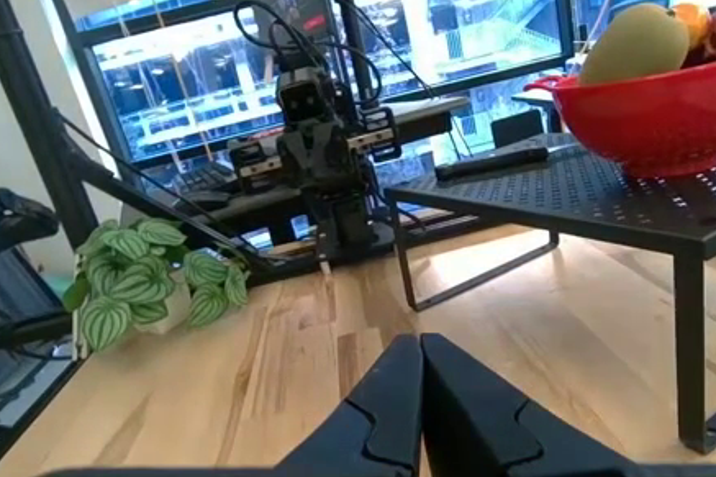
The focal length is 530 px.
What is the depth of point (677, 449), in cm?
31.7
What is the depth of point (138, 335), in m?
0.692
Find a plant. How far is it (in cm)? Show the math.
Position in the image: (133, 254)
Edge pixels: (65, 294), (219, 258)
Size in pixels = sqrt((219 - 65)**2 + (294 - 258)**2) = 158 px
Actual size ~ 18.6 cm
Depth = focal length * actual size / size in pixels = 530 * 18.6 / 158 = 62.4 cm
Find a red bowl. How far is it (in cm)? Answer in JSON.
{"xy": [662, 122], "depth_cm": 32.0}
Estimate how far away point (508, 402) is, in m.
0.073
